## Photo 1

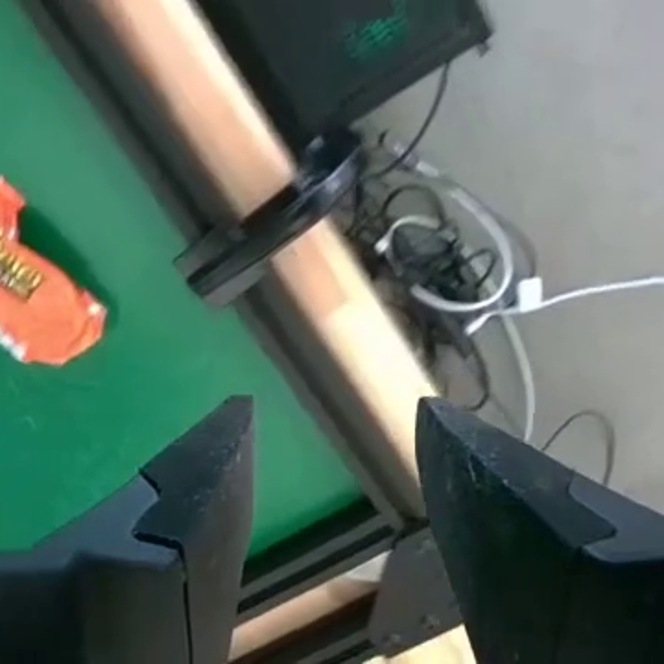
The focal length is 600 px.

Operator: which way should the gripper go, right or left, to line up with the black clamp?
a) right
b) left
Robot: b
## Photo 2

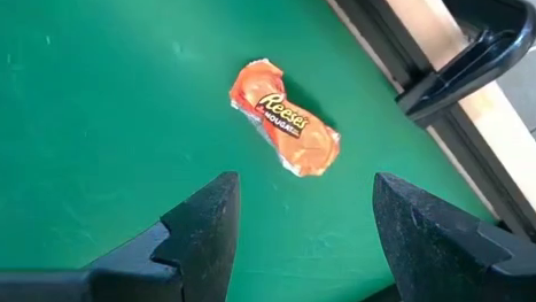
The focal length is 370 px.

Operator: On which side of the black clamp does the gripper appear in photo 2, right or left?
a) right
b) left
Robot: b
